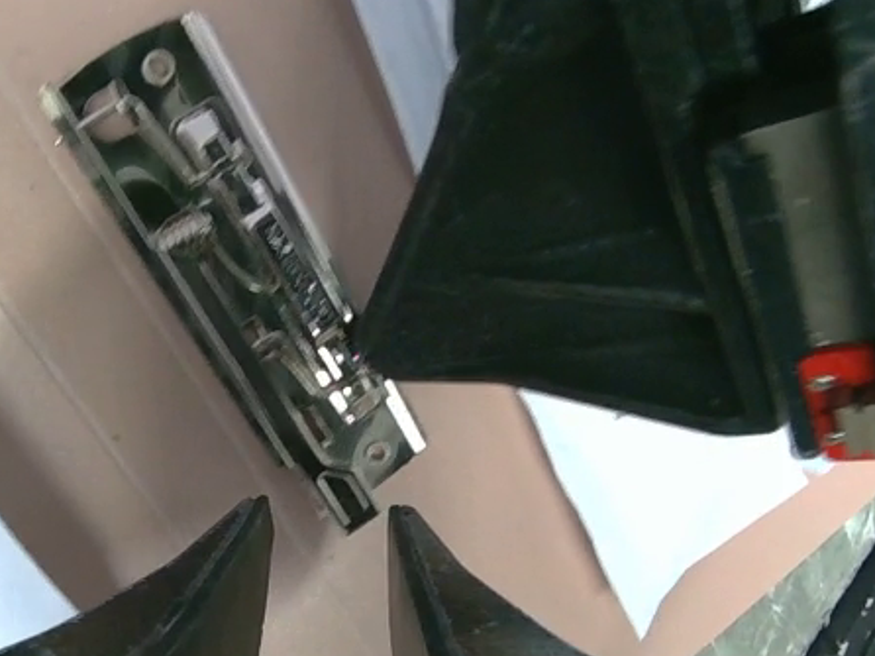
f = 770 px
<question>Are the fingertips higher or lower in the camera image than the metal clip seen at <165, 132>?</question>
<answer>In the camera image, the fingertips appear lower than the metal clip seen at <165, 132>.</answer>
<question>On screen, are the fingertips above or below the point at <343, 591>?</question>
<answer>In the image, the fingertips are above the point at <343, 591>.</answer>
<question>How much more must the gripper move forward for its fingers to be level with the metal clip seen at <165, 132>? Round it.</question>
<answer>The remaining forward travel before the fingers are even with the metal clip seen at <165, 132> is 2 in.</answer>
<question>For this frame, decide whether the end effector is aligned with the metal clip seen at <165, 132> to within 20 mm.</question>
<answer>No.</answer>
